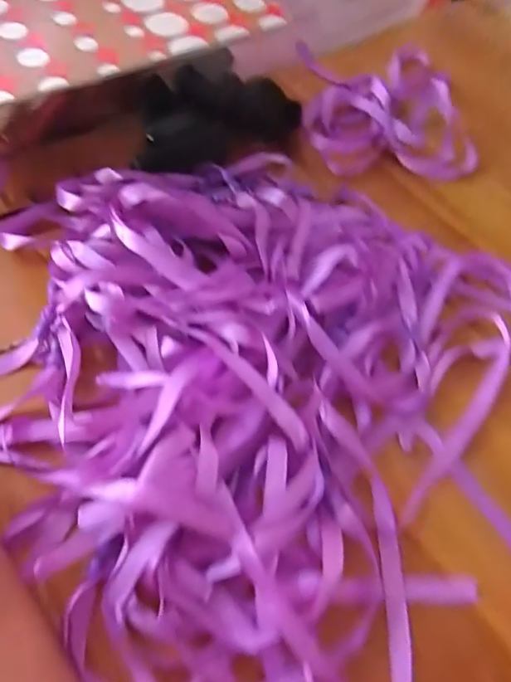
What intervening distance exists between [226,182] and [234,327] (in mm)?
147

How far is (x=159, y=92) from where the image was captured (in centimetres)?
39.8

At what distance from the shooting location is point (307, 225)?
33.4 centimetres

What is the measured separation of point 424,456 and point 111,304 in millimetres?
191

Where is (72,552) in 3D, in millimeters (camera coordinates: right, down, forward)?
(-84, 96, 225)

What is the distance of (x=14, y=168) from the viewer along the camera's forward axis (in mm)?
370

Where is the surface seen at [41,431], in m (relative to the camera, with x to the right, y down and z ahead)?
(-0.114, 0.048, 0.261)

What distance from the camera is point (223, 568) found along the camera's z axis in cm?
22.2

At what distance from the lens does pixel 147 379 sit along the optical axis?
0.253m

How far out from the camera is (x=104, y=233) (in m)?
0.307

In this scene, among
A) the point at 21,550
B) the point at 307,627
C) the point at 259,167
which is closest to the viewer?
the point at 307,627

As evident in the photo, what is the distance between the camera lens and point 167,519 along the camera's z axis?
0.723 feet

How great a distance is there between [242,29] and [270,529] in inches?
11.86

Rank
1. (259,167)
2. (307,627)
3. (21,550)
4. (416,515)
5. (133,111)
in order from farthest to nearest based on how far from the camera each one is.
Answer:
(133,111)
(259,167)
(416,515)
(21,550)
(307,627)

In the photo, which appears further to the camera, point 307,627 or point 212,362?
point 212,362

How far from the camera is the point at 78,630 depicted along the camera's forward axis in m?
0.222

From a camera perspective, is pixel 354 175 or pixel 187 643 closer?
pixel 187 643

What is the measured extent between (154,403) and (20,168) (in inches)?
9.58

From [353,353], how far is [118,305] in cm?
13.6

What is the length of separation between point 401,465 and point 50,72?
291 mm

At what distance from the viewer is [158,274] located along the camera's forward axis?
28.4cm

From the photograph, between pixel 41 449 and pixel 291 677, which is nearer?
pixel 291 677

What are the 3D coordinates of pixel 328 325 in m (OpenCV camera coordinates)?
(0.044, -0.009, 0.294)
